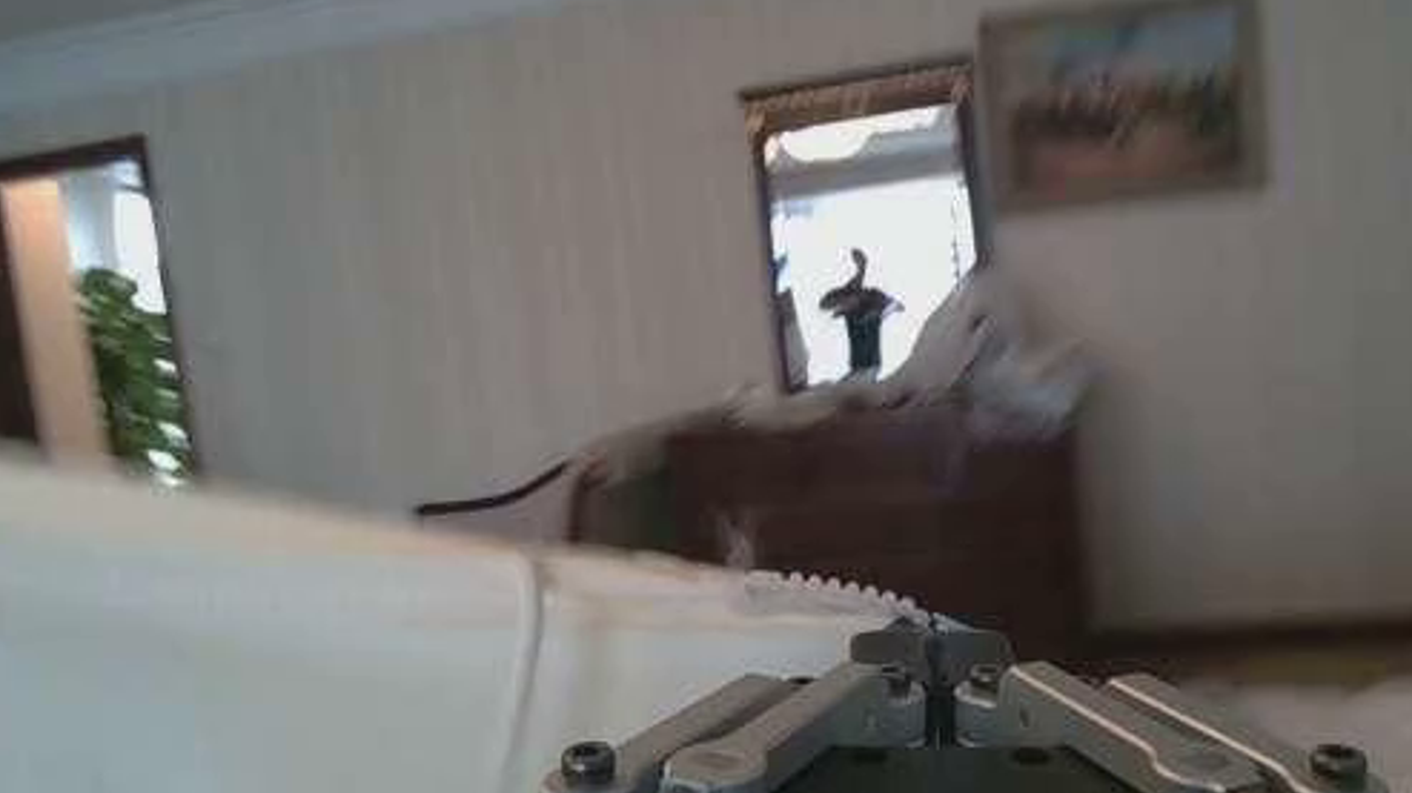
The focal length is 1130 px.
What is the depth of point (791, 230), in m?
3.582
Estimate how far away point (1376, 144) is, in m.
3.194
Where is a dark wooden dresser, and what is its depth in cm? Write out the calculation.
Location: (943, 513)
Opposite edges: (667, 450), (1081, 553)
Size in pixels = sqrt((1081 - 667)^2 + (553 - 450)^2) = 427 px
Real size: about 120.4 cm
Depth = focal length * real size / size in pixels = 1130 * 120.4 / 427 = 318.6 cm
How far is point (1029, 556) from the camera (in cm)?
306.5
